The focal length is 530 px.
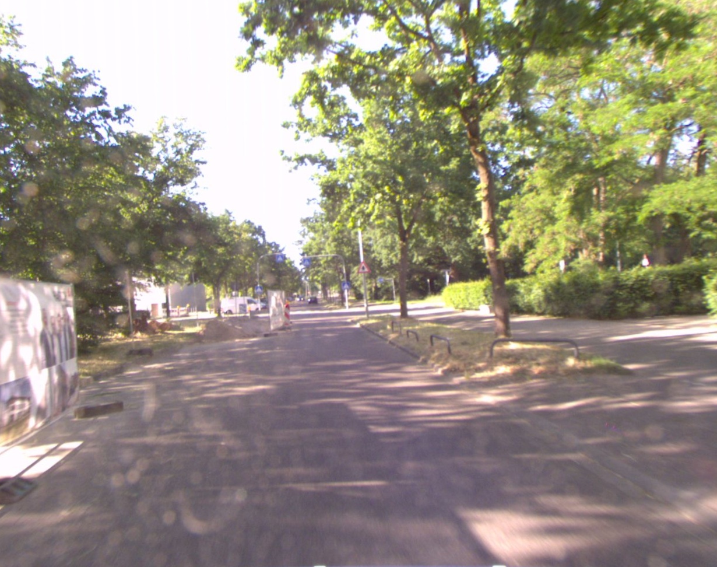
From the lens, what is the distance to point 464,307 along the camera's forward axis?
3092cm

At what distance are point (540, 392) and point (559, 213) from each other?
26.9 metres

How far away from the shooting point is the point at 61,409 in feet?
22.2

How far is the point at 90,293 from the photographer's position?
16.3m

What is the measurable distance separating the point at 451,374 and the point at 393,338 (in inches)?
304

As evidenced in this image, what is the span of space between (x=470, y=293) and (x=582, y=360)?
19.0 metres

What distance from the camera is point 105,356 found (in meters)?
16.8

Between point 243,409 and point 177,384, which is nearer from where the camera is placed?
point 243,409

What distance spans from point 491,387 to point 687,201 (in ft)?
45.1

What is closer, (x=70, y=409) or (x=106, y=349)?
(x=70, y=409)

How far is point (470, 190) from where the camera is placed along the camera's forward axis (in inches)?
889

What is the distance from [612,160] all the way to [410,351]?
12174 mm

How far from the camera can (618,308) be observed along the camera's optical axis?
53.2 ft

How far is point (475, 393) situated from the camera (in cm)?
872

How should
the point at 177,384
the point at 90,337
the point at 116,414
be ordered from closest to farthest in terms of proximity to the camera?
1. the point at 116,414
2. the point at 177,384
3. the point at 90,337

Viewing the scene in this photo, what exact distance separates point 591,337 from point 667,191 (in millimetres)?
8860

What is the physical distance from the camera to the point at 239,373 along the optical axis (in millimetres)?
12079

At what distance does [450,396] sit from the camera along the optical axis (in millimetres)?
8815

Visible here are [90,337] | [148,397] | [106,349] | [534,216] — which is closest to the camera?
[148,397]

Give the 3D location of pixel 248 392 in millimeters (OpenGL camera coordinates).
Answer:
(-2046, -1991, -9492)

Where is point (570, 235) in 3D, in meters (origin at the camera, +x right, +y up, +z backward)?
(11.45, 2.59, -30.17)

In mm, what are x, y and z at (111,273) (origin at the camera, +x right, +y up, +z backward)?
(-9075, 341, -18705)

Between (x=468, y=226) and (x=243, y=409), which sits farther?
(x=468, y=226)
